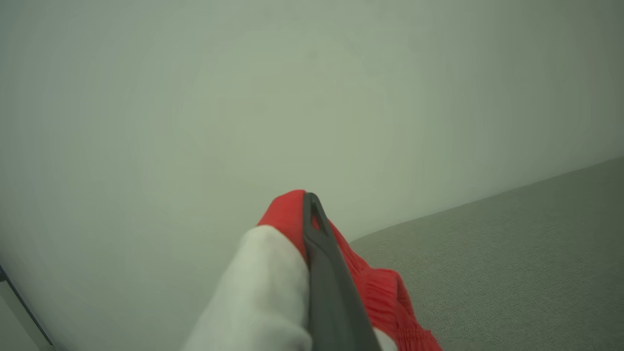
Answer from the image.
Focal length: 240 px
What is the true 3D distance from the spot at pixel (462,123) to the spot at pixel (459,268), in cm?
About 38.2 centimetres.
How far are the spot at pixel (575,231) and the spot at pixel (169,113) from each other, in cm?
About 79.8 centimetres.
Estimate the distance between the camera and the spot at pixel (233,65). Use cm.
About 52.2 centimetres.
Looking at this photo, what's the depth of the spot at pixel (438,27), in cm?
About 52.0 centimetres.
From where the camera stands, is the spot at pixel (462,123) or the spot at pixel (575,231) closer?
The spot at pixel (575,231).
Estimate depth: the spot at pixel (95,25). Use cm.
About 47.9 centimetres.
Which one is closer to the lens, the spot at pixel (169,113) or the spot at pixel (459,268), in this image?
The spot at pixel (459,268).
